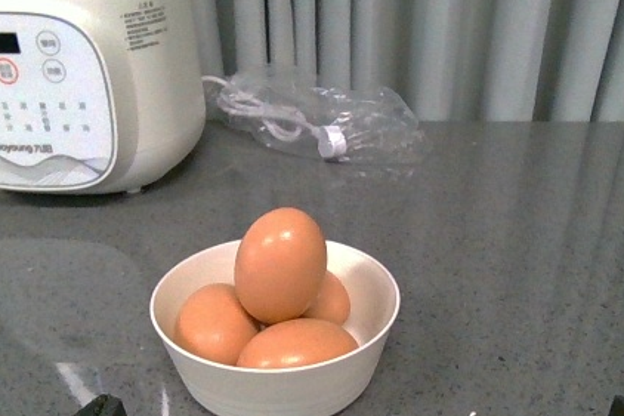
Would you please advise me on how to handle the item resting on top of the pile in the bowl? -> Grip it gently and lift it slowly, as its shell could crack under too much pressure.
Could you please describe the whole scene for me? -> A white bowl holding several brown eggs sits on a speckled dark grey countertop. Behind it to the left is a cream-white kitchen appliance with a control panel, and a clear plastic bag with a white cord inside lies further back. Grey curtains hang along the background.
please estimate depth for the white kitchen appliance located at column 56, row 67 -> 40.7 centimetres.
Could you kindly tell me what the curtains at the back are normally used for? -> They are normally used to block light or give privacy.
